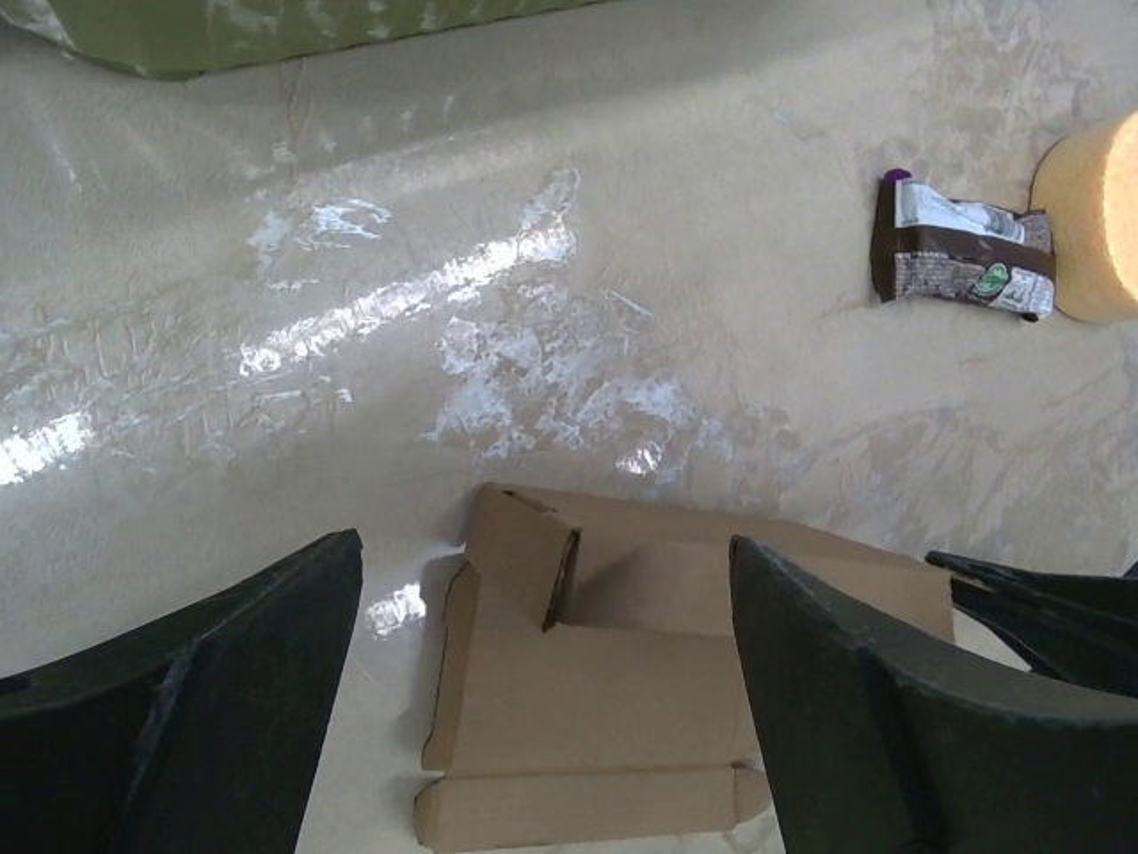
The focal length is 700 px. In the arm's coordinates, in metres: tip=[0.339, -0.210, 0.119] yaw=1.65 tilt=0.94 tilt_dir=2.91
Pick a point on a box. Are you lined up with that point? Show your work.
Box: at (594, 712)
Going straight down, the gripper lands at: (438, 511)
Offset right in the picture ≈ 0.058 m
Offset up in the picture ≈ -0.077 m
Picture right, in the arm's axes = (cos(yaw), sin(yaw)) = (cos(1.65), sin(1.65)) = (-0.079, 0.997)
Picture up, in the arm's axes = (-sin(yaw), cos(yaw)) = (-0.997, -0.079)
Move = offset right × picture right + offset up × picture up = 0.058 × (-0.079, 0.997) + (-0.077) × (-0.997, -0.079) = (0.072, 0.064) m
New position = tip + move = (0.339, -0.210) + (0.072, 0.064) = (0.411, -0.146) m
Distance to move = √(0.072² + 0.064²) = 0.096 m
Lined up (within 0.02 m)? 0.096 ≥ 0.02, so no
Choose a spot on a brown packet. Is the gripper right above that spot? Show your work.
Brown packet: at (943, 248)
Going straight down, the gripper lands at: (438, 511)
Offset right in the picture ≈ 0.224 m
Offset up in the picture ≈ 0.115 m
Picture right, in the arm's axes = (cos(yaw), sin(yaw)) = (cos(1.65), sin(1.65)) = (-0.079, 0.997)
Picture up, in the arm's axes = (-sin(yaw), cos(yaw)) = (-0.997, -0.079)
Move = offset right × picture right + offset up × picture up = 0.224 × (-0.079, 0.997) + 0.115 × (-0.997, -0.079) = (-0.132, 0.214) m
New position = tip + move = (0.339, -0.210) + (-0.132, 0.214) = (0.207, 0.004) m
Distance to move = √((-0.132)² + 0.214²) = 0.251 m
Lined up (within 0.02 m)? 0.251 ≥ 0.02, so no
